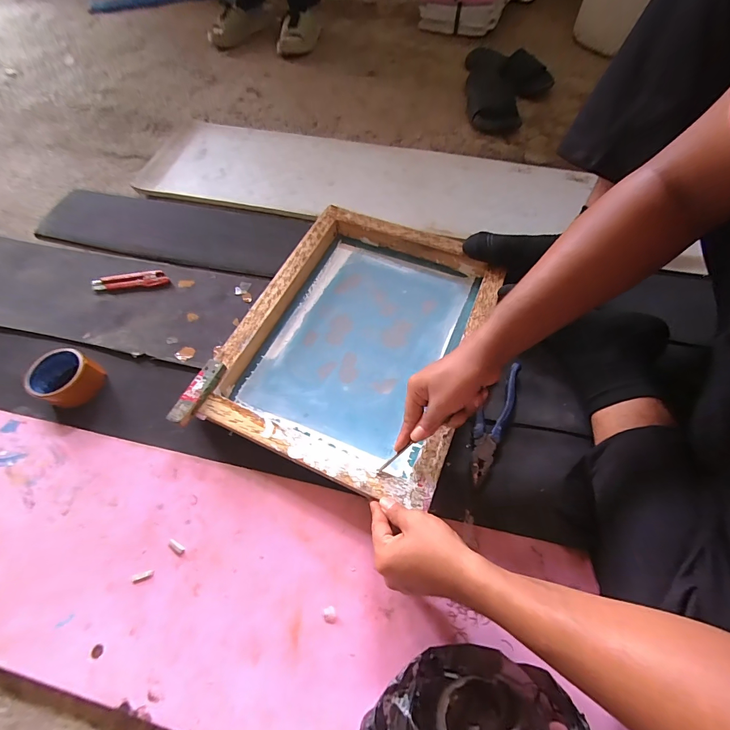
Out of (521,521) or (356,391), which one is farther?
(356,391)

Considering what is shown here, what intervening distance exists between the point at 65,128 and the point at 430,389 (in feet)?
3.905

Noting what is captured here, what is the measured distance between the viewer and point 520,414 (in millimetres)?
508

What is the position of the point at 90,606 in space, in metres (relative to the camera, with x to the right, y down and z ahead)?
(-0.333, 0.293, 0.418)

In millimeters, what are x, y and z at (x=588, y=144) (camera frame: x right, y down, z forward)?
(292, -289, 452)

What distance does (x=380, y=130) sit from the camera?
0.873m

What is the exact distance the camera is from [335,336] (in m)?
0.591

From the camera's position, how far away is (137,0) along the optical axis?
1.347m

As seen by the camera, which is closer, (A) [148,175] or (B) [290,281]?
(B) [290,281]

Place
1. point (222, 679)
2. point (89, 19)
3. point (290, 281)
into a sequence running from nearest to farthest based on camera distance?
point (222, 679) → point (290, 281) → point (89, 19)

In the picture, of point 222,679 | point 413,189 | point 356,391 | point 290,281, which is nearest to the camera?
point 222,679

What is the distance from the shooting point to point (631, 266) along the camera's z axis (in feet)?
1.112

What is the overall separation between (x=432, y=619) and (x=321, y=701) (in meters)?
0.145

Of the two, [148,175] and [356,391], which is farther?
[148,175]

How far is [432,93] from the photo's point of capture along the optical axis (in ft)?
3.002

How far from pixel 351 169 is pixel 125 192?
51.9cm

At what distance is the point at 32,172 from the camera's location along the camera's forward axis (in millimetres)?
835

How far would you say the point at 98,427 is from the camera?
0.528m

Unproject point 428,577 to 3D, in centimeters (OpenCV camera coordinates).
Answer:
(6.2, 20.7, 33.6)

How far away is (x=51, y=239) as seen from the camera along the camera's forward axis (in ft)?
2.382

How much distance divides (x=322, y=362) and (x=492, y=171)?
0.593 metres

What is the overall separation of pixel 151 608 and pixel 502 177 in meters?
0.966

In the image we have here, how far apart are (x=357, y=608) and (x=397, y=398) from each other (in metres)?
0.273
